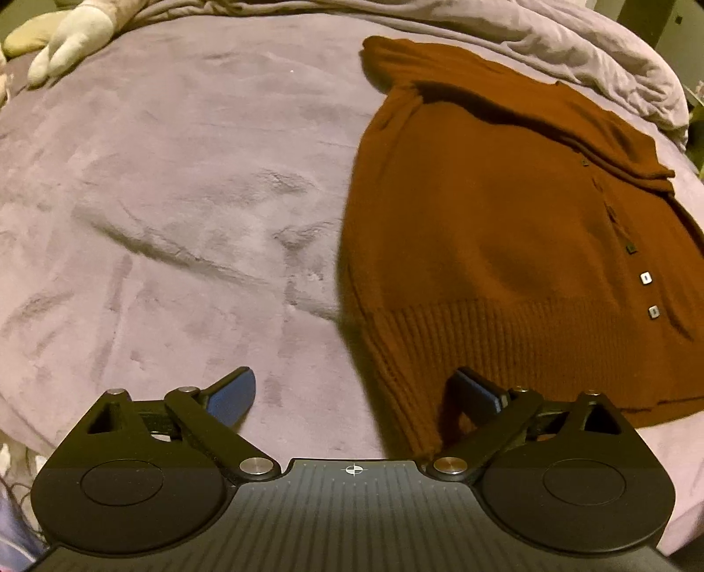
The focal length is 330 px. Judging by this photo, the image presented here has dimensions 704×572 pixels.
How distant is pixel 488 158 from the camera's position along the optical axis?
0.732 feet

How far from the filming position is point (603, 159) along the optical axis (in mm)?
278

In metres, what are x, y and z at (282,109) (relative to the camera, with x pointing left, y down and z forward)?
(0.062, -0.160, 0.254)

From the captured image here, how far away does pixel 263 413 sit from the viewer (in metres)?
0.141

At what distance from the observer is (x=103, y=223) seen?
16.6 cm

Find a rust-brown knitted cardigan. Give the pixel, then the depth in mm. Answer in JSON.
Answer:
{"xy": [505, 246], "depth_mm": 175}

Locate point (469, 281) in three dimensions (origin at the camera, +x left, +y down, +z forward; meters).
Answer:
(-0.060, -0.005, 0.163)

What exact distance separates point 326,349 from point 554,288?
13.5cm

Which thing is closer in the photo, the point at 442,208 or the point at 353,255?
the point at 353,255

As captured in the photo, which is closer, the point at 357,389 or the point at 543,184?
the point at 357,389

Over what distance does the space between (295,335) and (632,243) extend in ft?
0.897

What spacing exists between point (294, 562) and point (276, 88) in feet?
1.140

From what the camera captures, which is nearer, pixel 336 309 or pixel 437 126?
pixel 336 309

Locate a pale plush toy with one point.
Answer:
(71, 39)

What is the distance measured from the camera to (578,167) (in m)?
0.251

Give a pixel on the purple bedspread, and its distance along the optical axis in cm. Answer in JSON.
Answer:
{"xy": [175, 198], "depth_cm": 18.4}

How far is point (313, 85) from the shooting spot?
28.6 cm

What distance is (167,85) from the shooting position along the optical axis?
0.897 feet

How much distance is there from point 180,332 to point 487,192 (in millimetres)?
205

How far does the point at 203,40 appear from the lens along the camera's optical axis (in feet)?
1.182
